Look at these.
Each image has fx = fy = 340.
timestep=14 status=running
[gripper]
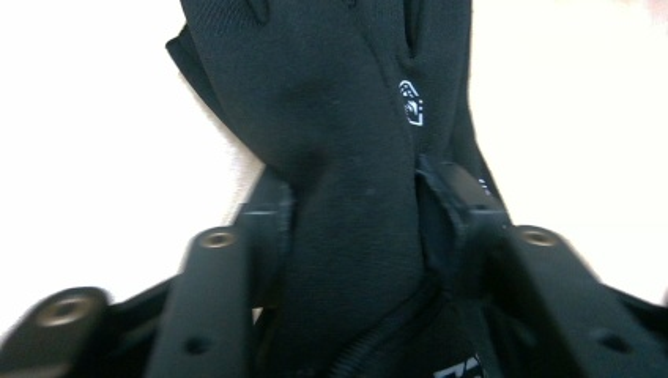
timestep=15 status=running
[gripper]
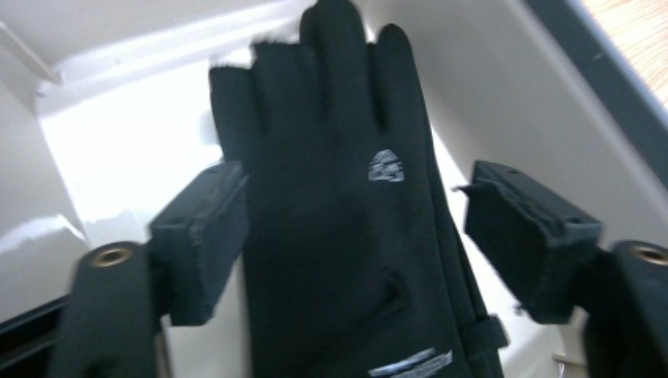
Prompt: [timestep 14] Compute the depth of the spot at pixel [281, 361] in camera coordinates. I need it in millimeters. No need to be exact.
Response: 88 millimetres, roughly.

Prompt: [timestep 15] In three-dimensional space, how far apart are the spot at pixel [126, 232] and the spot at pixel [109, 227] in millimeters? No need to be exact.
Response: I get 8 millimetres.

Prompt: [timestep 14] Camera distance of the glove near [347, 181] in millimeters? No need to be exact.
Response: 94 millimetres or so.

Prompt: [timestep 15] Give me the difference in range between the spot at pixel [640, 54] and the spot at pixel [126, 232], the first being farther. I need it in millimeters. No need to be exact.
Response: 109 millimetres farther.

